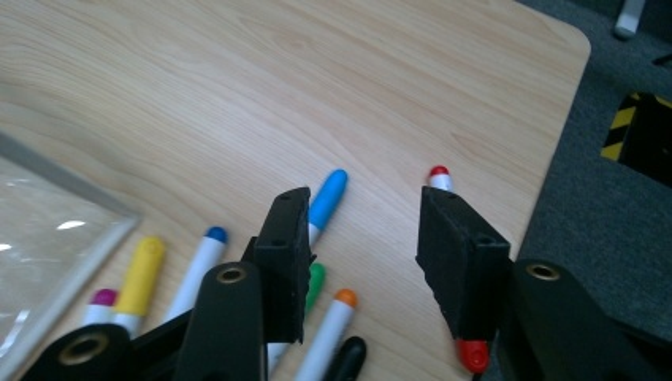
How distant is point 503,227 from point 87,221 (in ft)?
0.95

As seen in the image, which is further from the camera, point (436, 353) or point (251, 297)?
point (436, 353)

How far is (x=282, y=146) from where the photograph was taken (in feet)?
0.86

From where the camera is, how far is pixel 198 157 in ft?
0.83

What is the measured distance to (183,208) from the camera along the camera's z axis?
9.36 inches

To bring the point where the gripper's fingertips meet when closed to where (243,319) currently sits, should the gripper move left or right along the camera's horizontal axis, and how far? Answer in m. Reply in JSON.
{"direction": "left", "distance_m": 0.024}

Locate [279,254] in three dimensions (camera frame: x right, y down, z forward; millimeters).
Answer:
(-12, 13, 72)

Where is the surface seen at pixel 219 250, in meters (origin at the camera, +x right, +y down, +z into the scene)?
(-0.073, 0.038, 0.218)

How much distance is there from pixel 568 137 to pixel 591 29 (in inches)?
21.98

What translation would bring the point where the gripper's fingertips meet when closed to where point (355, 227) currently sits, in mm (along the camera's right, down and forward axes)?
(6, 20, 130)

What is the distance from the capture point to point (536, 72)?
0.32 m

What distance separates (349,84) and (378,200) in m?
0.11

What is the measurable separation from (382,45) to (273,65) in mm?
102

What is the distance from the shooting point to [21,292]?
208mm

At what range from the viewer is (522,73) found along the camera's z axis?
316mm

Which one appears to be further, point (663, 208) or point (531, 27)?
point (663, 208)

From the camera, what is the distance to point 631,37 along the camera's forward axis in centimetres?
131.3

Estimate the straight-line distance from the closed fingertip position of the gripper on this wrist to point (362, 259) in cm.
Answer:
12.8

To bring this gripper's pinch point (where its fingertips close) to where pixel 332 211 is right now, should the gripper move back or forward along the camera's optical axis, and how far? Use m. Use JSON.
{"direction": "forward", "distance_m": 0.123}

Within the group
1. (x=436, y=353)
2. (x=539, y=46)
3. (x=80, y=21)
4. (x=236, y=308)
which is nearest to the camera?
(x=236, y=308)

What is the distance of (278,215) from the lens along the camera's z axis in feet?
0.28

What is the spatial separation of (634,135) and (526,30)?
1.11 meters

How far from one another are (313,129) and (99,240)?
0.17 meters

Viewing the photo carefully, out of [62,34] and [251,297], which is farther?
[62,34]

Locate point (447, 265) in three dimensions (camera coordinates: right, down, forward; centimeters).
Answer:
(2.6, 1.8, 8.0)

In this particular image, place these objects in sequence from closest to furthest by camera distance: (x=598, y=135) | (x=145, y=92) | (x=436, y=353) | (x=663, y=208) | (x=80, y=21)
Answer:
(x=436, y=353)
(x=145, y=92)
(x=80, y=21)
(x=663, y=208)
(x=598, y=135)

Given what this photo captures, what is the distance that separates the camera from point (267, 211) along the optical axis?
0.24 metres
